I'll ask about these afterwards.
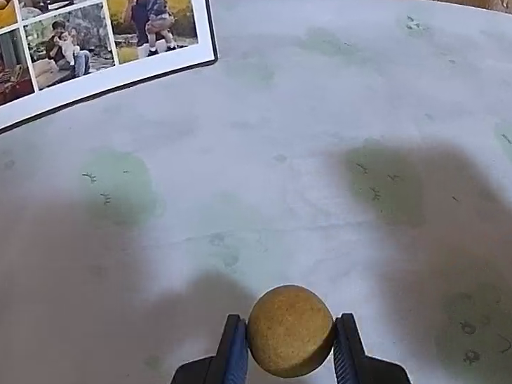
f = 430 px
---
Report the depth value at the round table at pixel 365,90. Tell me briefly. 31 centimetres from the camera.
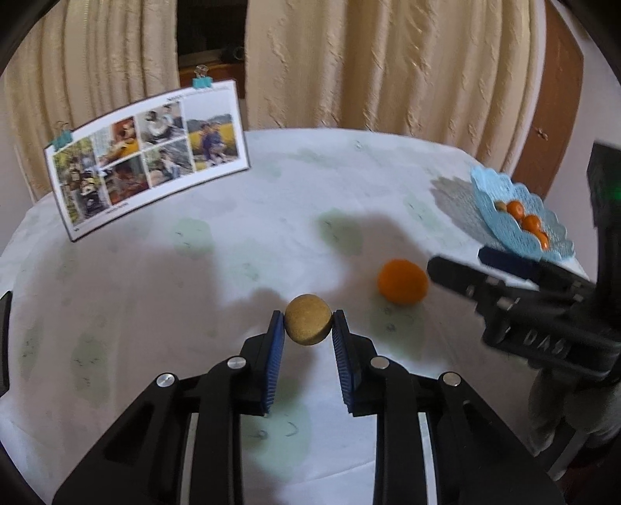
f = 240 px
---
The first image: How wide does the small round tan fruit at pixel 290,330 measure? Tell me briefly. Close to 2 centimetres.
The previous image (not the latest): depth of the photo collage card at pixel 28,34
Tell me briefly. Approximately 25 centimetres.
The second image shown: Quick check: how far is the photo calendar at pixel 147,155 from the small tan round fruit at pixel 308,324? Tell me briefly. Close to 30 centimetres.
